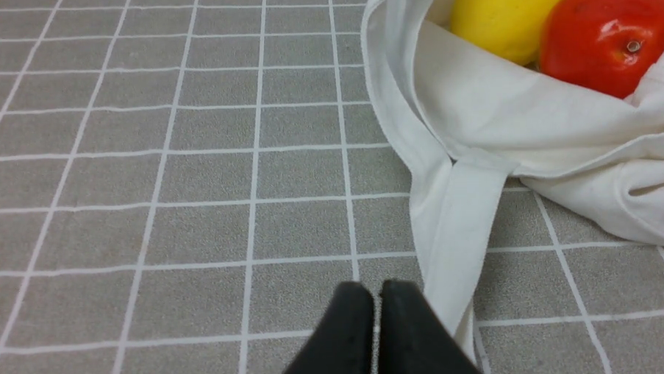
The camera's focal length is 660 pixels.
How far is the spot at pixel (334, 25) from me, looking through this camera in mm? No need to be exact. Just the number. 442
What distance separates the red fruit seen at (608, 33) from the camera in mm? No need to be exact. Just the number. 309
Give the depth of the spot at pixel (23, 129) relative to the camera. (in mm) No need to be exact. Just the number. 364
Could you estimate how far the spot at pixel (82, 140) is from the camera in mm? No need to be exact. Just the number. 358
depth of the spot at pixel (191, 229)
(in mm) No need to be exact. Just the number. 312
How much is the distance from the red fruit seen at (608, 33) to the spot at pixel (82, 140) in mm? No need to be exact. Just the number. 271
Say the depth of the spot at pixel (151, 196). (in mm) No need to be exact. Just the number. 328
